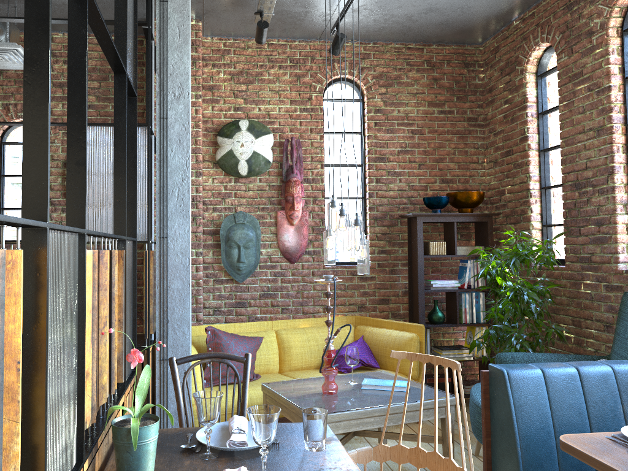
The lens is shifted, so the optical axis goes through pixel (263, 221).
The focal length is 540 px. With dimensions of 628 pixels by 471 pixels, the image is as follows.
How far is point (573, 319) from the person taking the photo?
12.9 ft

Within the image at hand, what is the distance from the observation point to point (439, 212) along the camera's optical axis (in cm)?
474

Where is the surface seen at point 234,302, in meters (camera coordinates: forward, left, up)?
(4.82, 0.25, -0.72)

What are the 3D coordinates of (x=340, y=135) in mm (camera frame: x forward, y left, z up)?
(5141, -740, 815)

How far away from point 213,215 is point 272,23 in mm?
1747

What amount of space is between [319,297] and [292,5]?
251cm

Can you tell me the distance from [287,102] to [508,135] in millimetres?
1974

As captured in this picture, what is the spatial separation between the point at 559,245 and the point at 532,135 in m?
0.93

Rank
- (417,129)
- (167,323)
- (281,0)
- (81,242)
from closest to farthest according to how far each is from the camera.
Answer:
(81,242), (167,323), (281,0), (417,129)

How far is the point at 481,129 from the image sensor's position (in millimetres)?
5169

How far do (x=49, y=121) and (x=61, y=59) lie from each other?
4.12m

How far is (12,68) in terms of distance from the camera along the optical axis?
174 inches

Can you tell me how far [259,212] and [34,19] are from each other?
3.85m

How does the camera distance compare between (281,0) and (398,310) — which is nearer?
(281,0)

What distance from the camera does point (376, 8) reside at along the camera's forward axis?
4409 millimetres

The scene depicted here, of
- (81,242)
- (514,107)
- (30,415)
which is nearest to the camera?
(30,415)

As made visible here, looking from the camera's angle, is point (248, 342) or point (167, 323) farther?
point (248, 342)

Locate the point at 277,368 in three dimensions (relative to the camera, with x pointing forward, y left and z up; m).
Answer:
(4.41, -0.12, -1.20)

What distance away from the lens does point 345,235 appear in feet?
10.7

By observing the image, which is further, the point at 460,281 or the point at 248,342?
the point at 460,281

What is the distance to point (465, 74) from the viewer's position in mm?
5171

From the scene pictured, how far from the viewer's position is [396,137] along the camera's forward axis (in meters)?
5.07

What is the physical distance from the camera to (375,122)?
505cm
